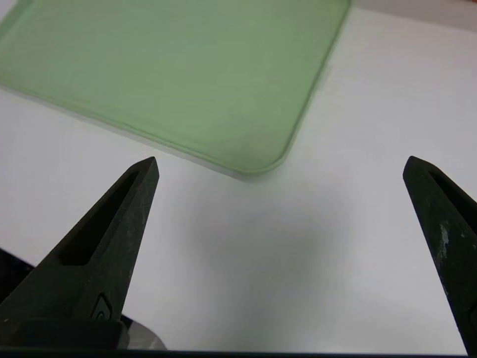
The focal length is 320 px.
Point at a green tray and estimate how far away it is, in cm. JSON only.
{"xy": [193, 71], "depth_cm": 33.1}
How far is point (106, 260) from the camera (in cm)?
7.7
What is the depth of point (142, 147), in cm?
30.8
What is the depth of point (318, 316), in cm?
23.9
